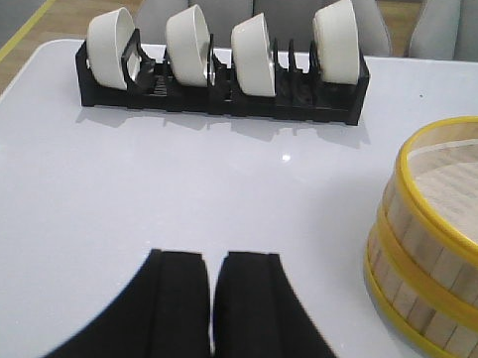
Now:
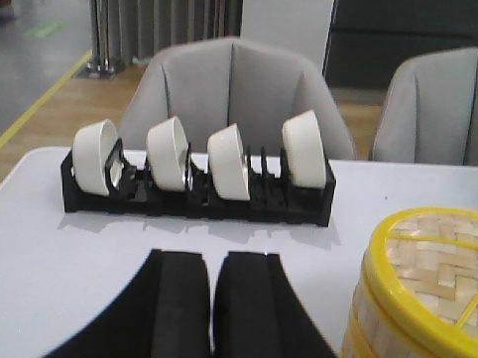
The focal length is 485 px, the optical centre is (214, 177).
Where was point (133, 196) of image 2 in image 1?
[152, 91]
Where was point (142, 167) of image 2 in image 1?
[161, 60]
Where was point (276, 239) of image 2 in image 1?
[301, 137]
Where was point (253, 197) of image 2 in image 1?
[279, 94]
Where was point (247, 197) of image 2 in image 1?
[272, 93]
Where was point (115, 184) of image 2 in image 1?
[133, 78]
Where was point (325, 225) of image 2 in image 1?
[355, 124]
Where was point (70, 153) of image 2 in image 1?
[85, 43]
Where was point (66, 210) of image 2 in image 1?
[83, 104]
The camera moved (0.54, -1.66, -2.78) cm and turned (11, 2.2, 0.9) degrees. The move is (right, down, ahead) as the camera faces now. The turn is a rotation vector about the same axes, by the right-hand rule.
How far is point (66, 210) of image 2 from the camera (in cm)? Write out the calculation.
Same point in image 1: (83, 104)
Lens distortion: small
Without the rotation = (83, 104) rotated by (-11, -2.2, -0.9) degrees = (64, 200)
Disparity in y = 200 - 210 = -10 px
Pixels from centre = 200 - 177 = 23 px
Depth = (focal length · move down - pixels from centre · move ahead) / disparity = (485 · (-1.66) - 23 · (-2.78)) / (-10) = (-805.1 - (-63.94)) / (-10) = -741.16 / (-10) = 74.1 cm
